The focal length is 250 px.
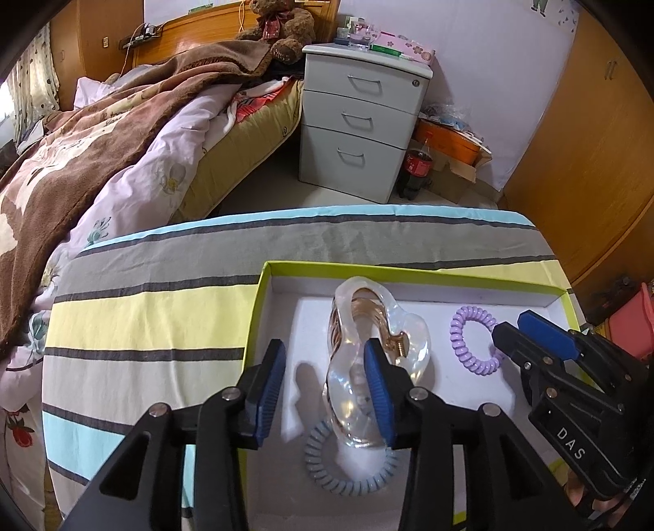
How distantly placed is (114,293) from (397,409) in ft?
0.681

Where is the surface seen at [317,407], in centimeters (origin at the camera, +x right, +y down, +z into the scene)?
(-0.3, 7.1, 12.9)

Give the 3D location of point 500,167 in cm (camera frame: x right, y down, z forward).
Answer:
(94.2, -60.6, 99.1)

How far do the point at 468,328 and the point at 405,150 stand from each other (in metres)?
0.780

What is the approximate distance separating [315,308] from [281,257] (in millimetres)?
47

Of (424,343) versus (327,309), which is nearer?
(424,343)

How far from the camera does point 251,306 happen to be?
0.159m

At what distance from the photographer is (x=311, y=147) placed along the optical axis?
846mm

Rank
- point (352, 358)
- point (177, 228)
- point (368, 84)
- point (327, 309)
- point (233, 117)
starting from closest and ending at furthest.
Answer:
point (352, 358) < point (327, 309) < point (177, 228) < point (233, 117) < point (368, 84)

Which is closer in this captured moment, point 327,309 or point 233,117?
point 327,309

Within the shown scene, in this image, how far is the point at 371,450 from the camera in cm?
11.6

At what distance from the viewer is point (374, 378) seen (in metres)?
0.092

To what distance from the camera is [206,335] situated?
0.144 m

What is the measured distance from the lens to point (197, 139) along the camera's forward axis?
40.5 centimetres

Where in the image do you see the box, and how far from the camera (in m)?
(408,272), 0.148 m

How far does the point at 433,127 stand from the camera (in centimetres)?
81.4

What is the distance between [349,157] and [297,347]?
85.5cm

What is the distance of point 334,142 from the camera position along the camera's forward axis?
805mm
